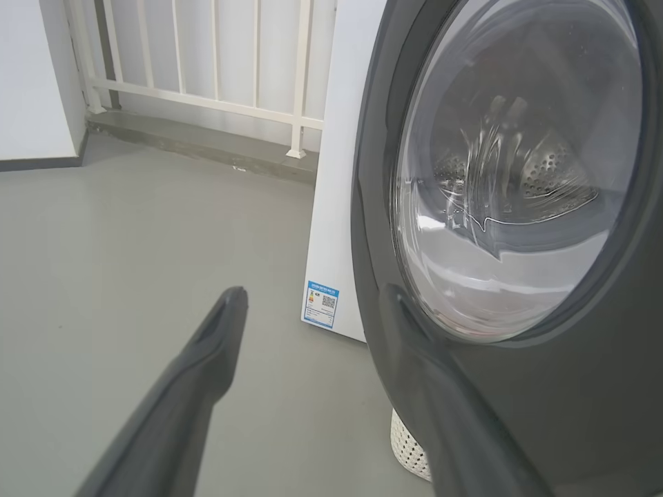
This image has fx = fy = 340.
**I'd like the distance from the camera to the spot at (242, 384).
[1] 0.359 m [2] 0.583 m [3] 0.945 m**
[2]

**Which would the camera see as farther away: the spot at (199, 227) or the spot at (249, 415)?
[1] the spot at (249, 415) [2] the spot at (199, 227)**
[2]

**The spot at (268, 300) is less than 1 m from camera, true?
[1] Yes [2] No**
[1]

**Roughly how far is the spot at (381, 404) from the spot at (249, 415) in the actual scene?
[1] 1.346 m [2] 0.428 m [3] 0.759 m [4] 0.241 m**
[4]

